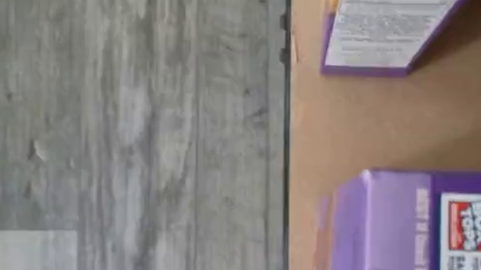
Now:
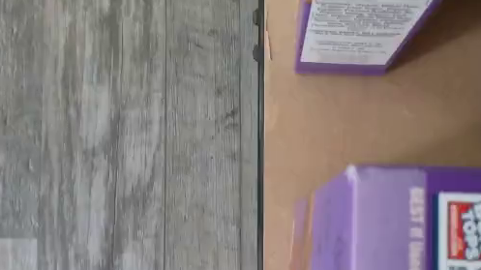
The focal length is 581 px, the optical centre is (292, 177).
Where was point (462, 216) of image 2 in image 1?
[461, 213]
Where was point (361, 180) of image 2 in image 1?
[374, 182]
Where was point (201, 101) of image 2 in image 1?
[231, 101]
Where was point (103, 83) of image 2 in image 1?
[139, 84]
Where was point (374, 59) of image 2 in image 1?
[395, 62]
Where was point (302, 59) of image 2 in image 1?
[327, 63]
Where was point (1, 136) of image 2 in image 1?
[44, 135]
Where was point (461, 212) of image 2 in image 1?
[460, 210]
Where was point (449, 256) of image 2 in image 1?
[449, 248]
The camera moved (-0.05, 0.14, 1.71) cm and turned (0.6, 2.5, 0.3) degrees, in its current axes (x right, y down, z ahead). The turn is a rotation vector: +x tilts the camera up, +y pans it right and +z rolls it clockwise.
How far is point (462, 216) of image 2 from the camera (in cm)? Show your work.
Match in image 1: (461, 213)
Lens distortion: small
Corrected for the turn = (461, 213) rotated by (-0.6, -2.5, -0.3) degrees = (434, 218)
Shift in x = 434 - 462 = -28 px
Pixels from centre = 434 - 292 = 142 px
Depth = (focal length × move right - pixels from centre × move ahead) / shift = (581 × (-0.05) - 142 × 1.71) / (-28) = (-29.05 - 242.82) / (-28) = -271.87 / (-28) = 9.7 cm
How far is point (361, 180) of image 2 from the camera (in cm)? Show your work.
Match in image 1: (374, 182)
Lens distortion: small
Corrected for the turn = (374, 182) rotated by (-0.6, -2.5, -0.3) degrees = (348, 188)
Shift in x = 348 - 361 = -13 px
Pixels from centre = 348 - 292 = 56 px
Depth = (focal length × move right - pixels from centre × move ahead) / shift = (581 × (-0.05) - 56 × 1.71) / (-13) = (-29.05 - 95.76) / (-13) = -124.81 / (-13) = 9.6 cm
